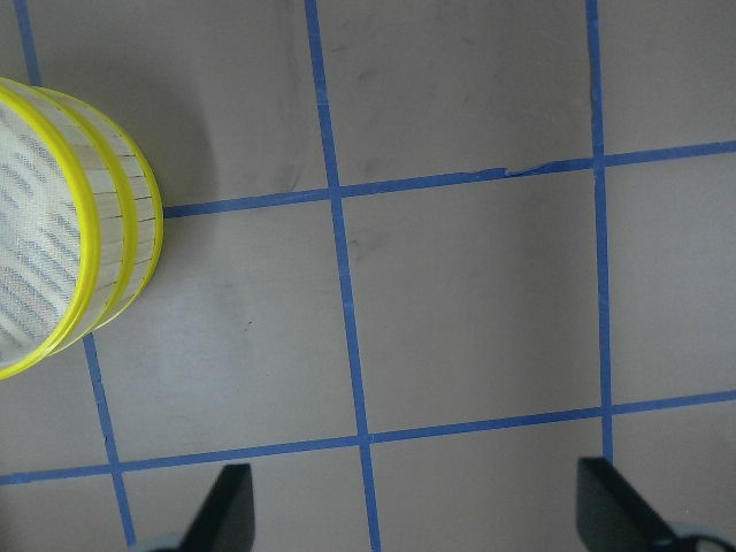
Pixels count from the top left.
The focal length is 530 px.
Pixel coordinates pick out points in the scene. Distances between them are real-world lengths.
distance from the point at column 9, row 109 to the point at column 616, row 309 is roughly 51.4 centimeters
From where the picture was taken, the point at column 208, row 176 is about 46.3 centimeters away.
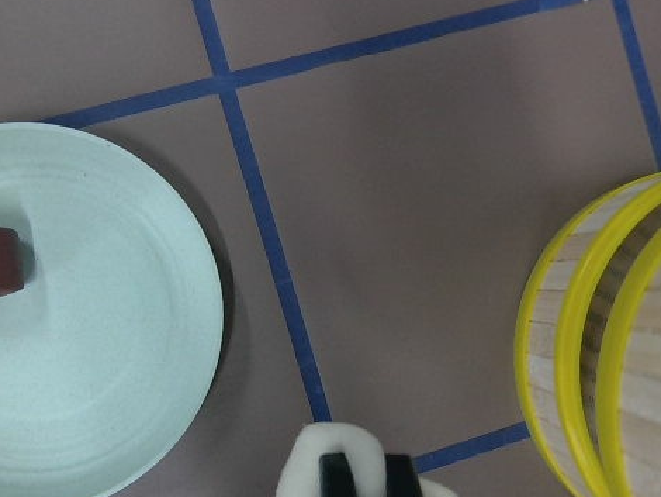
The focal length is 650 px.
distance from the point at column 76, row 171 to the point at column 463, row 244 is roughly 22.1 centimeters
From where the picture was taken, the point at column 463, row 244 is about 38.1 centimeters away.
